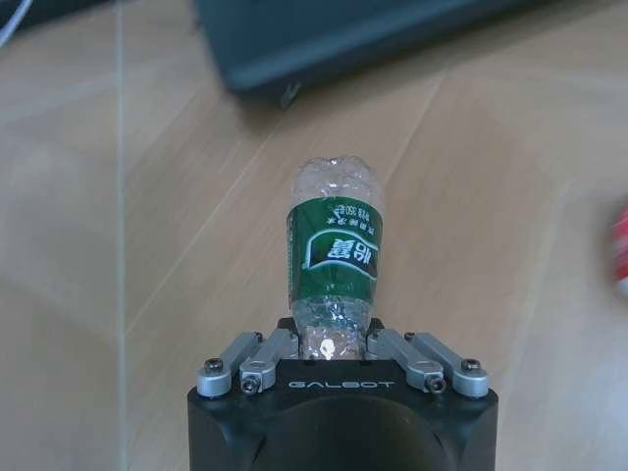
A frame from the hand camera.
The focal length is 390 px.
what depth is the surface at column 186, row 298 at
Answer in cm. 34.3 centimeters
which one closer to camera, the surface at column 276, row 219 or the surface at column 96, row 117? the surface at column 276, row 219
Please tell me whether the surface at column 254, row 68 or the surface at column 579, row 285 is farther from the camera. the surface at column 254, row 68
is the surface at column 197, row 187 behind the surface at column 489, row 244 depth-wise
Answer yes or no. yes
